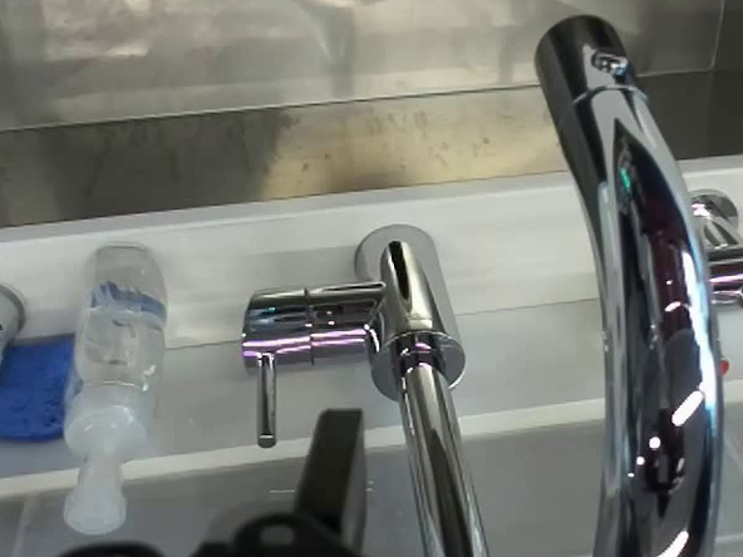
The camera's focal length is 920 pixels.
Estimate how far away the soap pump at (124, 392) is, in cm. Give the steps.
Actual size: about 4.8 cm
Opposite edges: (68, 383), (155, 397)
Size in the image = sqrt((155 - 68)^2 + (397 - 383)^2) = 88 px
Depth = focal length * actual size / size in the image = 920 * 4.8 / 88 = 50.2 cm
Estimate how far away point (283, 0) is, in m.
0.66
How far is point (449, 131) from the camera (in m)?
0.66
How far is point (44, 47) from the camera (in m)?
0.65
